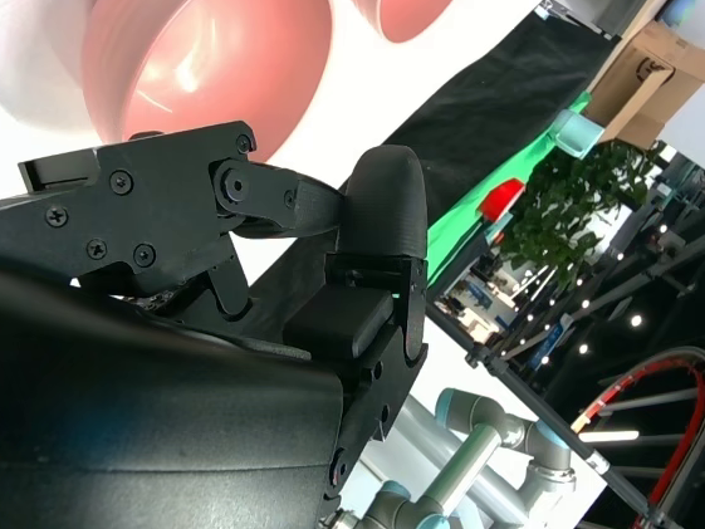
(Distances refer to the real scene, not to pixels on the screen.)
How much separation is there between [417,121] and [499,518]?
5.331 feet

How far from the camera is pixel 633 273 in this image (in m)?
5.08

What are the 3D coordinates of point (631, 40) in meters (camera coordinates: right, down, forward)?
(0.960, -0.770, 1.658)

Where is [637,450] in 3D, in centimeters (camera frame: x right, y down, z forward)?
(235.0, 153.3, 404.8)

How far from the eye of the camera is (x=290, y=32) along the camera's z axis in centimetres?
25.2

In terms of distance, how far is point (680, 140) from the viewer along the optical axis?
2.06m

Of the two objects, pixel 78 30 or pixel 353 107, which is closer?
pixel 78 30

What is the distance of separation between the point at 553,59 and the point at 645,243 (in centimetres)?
490.1

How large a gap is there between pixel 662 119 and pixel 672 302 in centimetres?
391.4

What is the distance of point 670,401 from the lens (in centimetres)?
415.5

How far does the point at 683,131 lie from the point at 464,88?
5.622 ft

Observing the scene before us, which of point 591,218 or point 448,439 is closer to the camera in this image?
point 448,439

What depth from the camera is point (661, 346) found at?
16.055 ft

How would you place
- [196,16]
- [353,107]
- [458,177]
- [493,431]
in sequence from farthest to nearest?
1. [493,431]
2. [458,177]
3. [353,107]
4. [196,16]

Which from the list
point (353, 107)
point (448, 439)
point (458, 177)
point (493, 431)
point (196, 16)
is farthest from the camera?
point (448, 439)

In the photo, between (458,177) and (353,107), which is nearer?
(353,107)

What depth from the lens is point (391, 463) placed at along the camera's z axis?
1.92 meters

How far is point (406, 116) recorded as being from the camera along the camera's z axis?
0.56 m

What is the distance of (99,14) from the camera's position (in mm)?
176

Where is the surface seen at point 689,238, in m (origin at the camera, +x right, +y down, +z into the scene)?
(3.400, -0.266, 4.910)

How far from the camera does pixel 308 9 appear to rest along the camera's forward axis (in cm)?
23.2

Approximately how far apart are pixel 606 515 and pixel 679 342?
213.6 centimetres

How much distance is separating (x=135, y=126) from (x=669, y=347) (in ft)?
18.35
